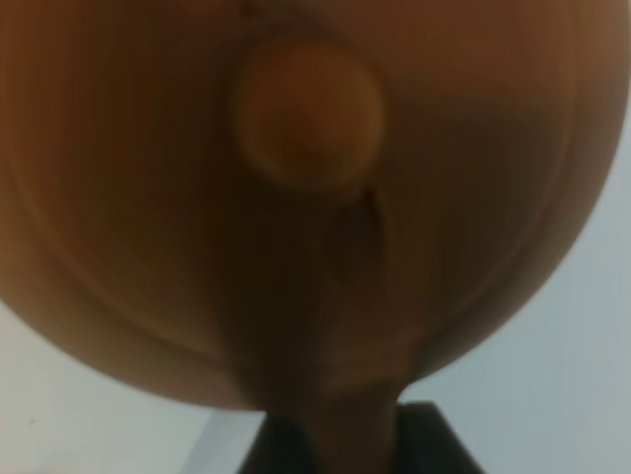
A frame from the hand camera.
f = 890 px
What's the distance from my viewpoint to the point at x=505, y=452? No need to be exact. Roughly 56 centimeters.
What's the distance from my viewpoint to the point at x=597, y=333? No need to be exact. Roughly 52 centimeters.
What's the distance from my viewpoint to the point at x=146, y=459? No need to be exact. Roughly 54 centimeters.
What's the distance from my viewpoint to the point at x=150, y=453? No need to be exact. Roughly 55 centimeters.
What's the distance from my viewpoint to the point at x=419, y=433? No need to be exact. Roughly 11 centimeters.
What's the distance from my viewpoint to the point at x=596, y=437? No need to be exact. Roughly 55 centimeters.
